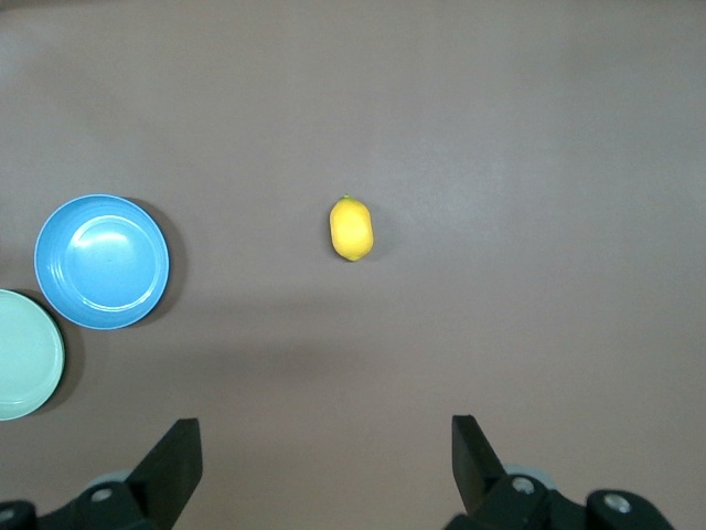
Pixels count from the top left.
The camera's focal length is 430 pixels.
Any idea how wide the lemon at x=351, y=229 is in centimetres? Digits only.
5.7
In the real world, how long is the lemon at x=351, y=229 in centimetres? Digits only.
9.1
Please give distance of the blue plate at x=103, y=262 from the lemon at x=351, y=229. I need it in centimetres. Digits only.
38.3
